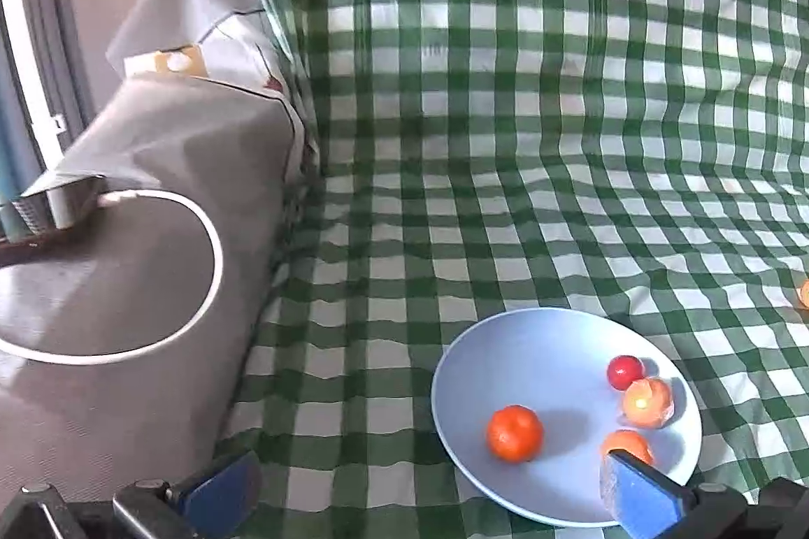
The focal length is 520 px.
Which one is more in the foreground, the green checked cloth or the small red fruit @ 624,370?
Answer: The small red fruit.
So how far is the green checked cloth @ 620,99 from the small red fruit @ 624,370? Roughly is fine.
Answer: 423 millimeters.
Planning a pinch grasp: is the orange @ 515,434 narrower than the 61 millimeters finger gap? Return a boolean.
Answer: True
